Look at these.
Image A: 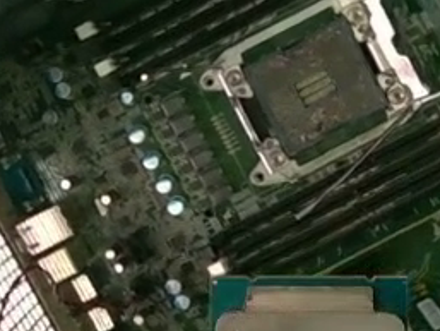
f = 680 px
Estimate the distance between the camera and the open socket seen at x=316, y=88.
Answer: 345mm.
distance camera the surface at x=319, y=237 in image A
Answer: 355mm.
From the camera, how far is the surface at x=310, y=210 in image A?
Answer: 353mm.
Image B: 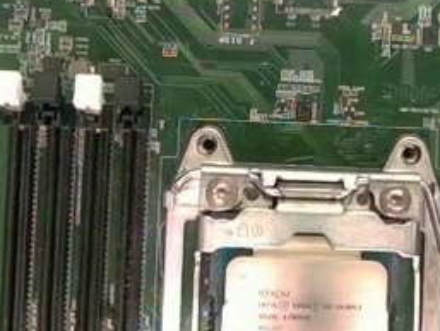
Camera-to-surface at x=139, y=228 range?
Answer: 188mm.
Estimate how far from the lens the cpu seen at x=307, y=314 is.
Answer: 180mm.
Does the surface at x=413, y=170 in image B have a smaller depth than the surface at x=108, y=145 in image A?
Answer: Yes.
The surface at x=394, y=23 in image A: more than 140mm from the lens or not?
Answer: Yes.
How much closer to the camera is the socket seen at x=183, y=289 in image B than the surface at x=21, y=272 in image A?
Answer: 138mm.
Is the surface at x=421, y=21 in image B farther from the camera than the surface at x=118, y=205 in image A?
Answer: No.
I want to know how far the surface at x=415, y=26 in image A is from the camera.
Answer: 340mm.
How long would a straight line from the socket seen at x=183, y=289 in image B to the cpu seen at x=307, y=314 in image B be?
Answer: 34mm.
